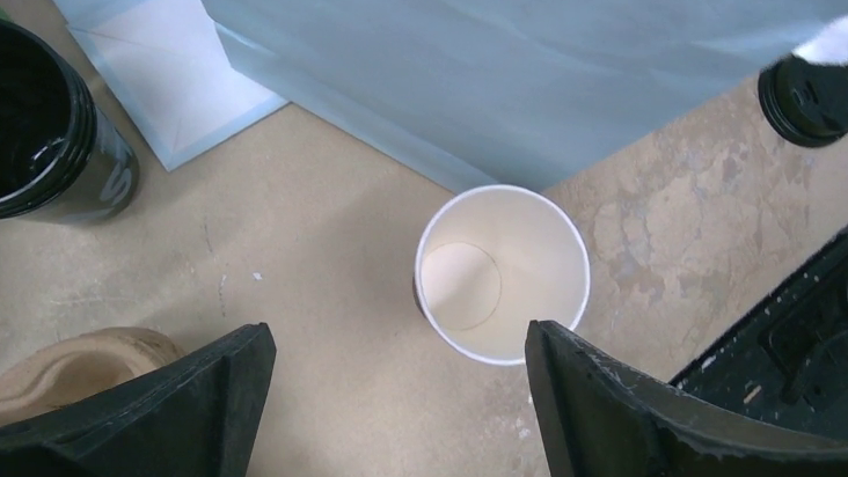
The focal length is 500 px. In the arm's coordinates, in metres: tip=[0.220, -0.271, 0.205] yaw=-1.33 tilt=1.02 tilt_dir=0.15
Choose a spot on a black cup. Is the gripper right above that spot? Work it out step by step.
Black cup: pixel (9, 116)
Going straight down, the gripper lands at: (369, 338)
Offset right in the picture ~ -0.202 m
Offset up in the picture ~ 0.118 m
Picture right, in the arm's axes = (cos(yaw), sin(yaw)) = (cos(-1.33), sin(-1.33)) = (0.238, -0.971)
Picture up, in the arm's axes = (-sin(yaw), cos(yaw)) = (0.971, 0.238)
Move = offset right * picture right + offset up * picture up = -0.202 * (0.238, -0.971) + 0.118 * (0.971, 0.238) = (0.067, 0.224) m
Target = tip + move = (0.220, -0.271) + (0.067, 0.224) = (0.287, -0.047) m
Distance to move = sqrt(0.067**2 + 0.224**2) = 0.234 m
Lined up (within 0.02 m)? 0.234 >= 0.02, so no
